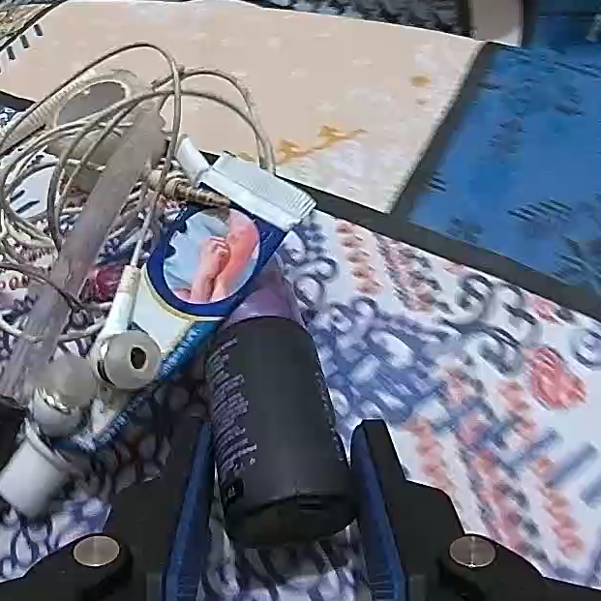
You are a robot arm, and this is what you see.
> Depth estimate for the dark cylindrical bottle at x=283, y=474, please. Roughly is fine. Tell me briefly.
Looks like 10cm.
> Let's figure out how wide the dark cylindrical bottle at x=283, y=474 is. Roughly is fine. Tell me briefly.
About 2cm across.
